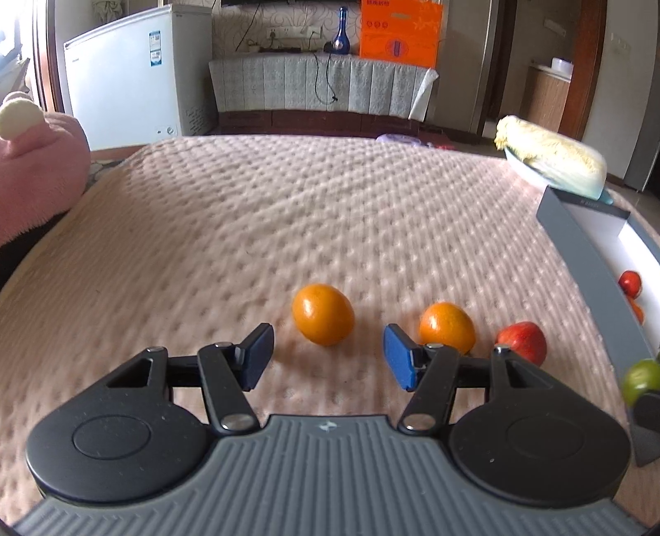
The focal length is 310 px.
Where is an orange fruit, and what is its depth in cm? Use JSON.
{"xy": [324, 317], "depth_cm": 16.1}
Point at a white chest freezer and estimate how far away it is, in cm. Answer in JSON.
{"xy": [138, 75], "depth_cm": 118.6}
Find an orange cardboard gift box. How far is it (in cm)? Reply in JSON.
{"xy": [399, 30], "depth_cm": 121.8}
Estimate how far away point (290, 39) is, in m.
1.61
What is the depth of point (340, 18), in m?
1.41
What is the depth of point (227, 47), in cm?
163.3
